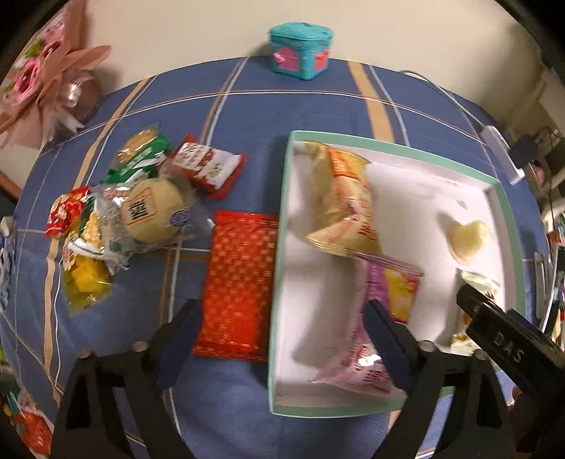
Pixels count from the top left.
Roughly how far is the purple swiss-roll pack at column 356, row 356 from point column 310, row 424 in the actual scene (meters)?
They're about 0.08 meters apart.
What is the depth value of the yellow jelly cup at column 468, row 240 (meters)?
I'd say 0.15 meters.
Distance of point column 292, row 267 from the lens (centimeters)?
Approximately 17 centimeters.
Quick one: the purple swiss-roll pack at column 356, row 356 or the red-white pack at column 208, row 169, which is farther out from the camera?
The red-white pack is more distant.
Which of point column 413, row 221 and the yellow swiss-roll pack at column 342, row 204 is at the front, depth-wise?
The closer one is the yellow swiss-roll pack at column 342, row 204.
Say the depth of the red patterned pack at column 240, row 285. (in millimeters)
Approximately 159 millimeters.
